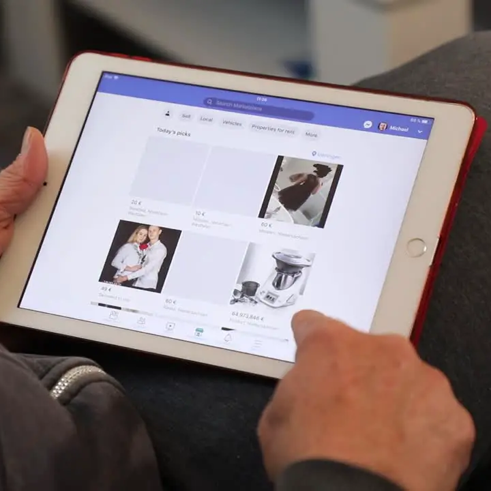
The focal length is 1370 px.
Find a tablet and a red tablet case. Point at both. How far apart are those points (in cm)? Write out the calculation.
Tablet: at (229, 210), depth ~ 81.2 cm
Red tablet case: at (456, 194), depth ~ 78.0 cm
Gap in the image plane ~ 12.7 cm
Depth gap = 81.2 - 78.0 = 3.2 cm
Straight-line distance = sqrt(gap in the image plane**2 + depth gap**2) = sqrt(12.7**2 + 3.2**2) = 13.1 cm
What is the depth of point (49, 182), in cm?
85.7
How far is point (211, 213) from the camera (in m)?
0.815
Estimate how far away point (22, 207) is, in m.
0.853
